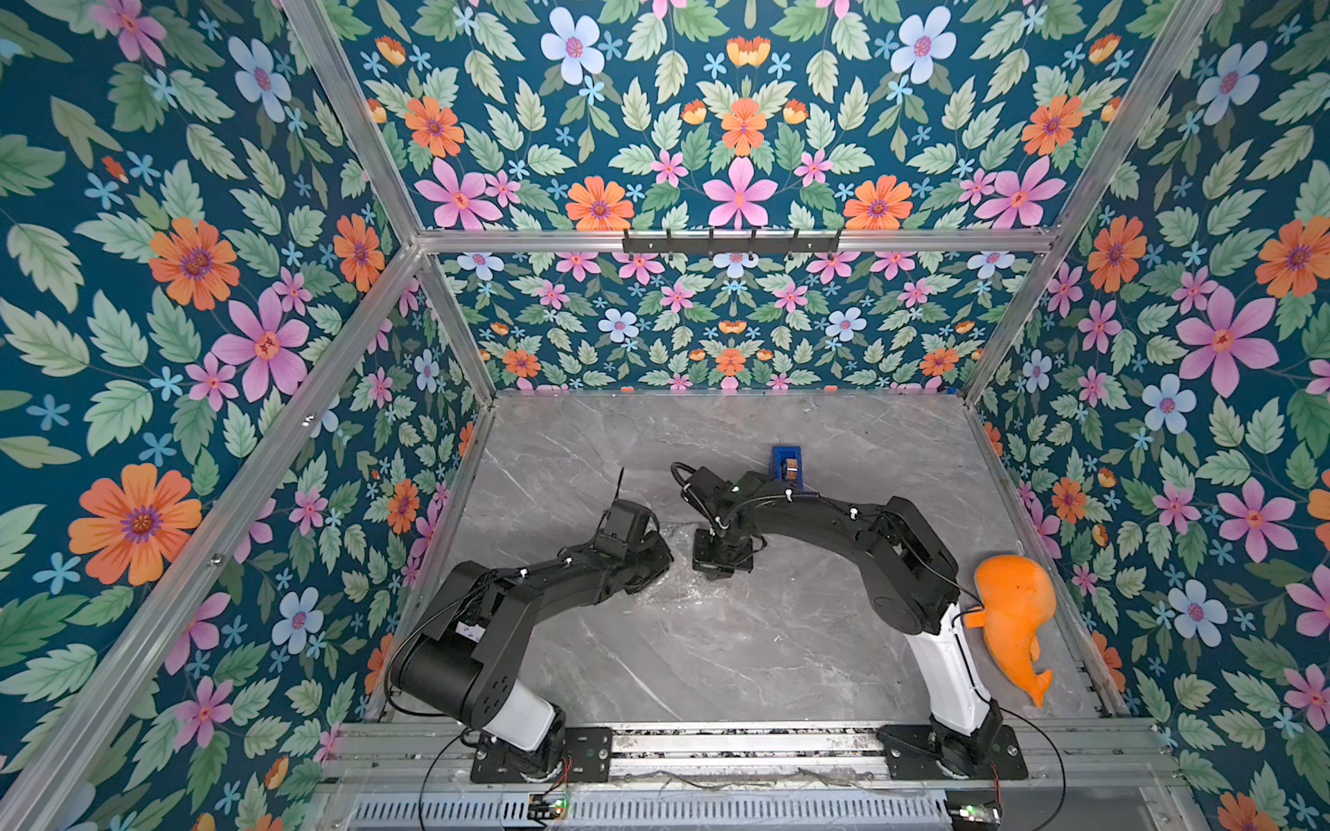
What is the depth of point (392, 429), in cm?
92.1
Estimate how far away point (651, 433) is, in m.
1.158
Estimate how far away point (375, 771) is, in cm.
74.5
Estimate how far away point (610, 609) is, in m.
0.906
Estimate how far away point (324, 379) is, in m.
0.709
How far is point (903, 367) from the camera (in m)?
1.215
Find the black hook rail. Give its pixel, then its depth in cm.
(711, 244), 93.6 cm
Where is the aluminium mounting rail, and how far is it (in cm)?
(359, 756), 76.7 cm
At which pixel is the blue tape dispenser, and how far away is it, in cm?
(791, 461), 100.8 cm
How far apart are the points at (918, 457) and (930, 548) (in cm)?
59.8
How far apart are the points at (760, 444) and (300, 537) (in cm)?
81.9
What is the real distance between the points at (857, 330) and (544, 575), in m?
0.871
